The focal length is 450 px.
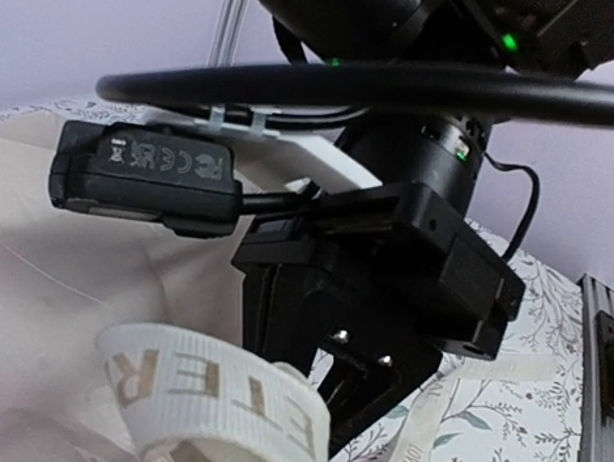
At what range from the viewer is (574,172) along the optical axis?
1.839ft

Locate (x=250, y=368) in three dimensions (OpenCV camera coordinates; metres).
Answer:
(-0.008, 0.020, 0.064)

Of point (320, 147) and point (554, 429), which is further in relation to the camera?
point (554, 429)

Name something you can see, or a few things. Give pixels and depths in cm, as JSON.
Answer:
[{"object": "cream printed ribbon", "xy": [214, 401], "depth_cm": 5.7}]

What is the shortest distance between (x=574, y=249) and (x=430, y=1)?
23.09 inches

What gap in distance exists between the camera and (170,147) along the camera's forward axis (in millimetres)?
109

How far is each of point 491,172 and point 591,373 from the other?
1.081ft

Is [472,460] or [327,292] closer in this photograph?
[327,292]

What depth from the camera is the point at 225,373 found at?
61 mm

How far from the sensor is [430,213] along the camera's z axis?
111 millimetres

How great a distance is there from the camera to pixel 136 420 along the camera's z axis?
5.7 cm

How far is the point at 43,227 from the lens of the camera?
6.53 inches

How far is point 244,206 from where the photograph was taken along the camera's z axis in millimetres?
133

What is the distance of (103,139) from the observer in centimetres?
10.1

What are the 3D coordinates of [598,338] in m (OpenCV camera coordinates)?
(0.345, 0.125, 0.439)

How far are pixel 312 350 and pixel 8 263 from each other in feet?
0.398

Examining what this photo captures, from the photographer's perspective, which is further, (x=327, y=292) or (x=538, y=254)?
(x=538, y=254)

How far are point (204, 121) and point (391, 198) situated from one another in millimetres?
53
